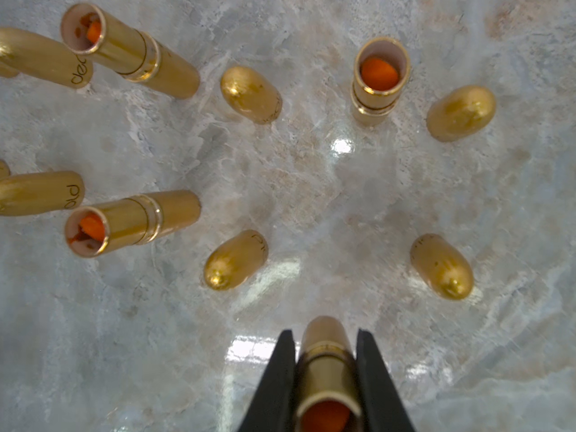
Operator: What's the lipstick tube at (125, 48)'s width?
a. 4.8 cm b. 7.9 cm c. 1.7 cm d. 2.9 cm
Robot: c
